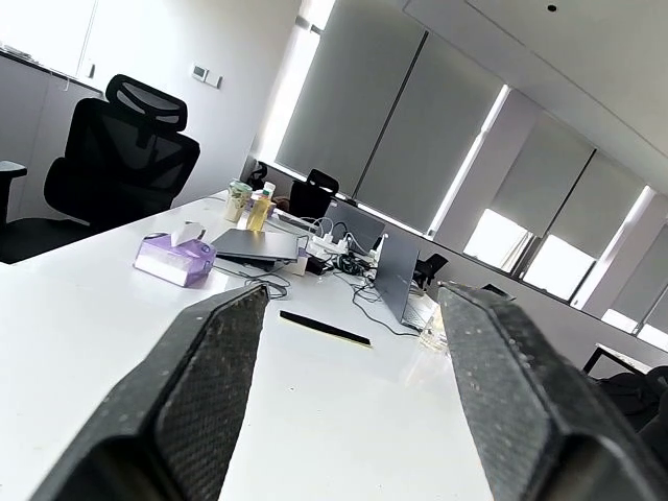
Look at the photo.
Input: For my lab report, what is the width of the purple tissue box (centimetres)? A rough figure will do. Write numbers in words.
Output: Seven centimetres
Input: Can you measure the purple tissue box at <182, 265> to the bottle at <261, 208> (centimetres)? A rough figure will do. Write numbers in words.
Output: Sixty-three centimetres
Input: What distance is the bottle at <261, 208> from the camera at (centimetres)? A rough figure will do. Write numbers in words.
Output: One hundred seventeen centimetres
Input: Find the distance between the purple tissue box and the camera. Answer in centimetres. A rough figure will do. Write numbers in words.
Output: Fifty-eight centimetres
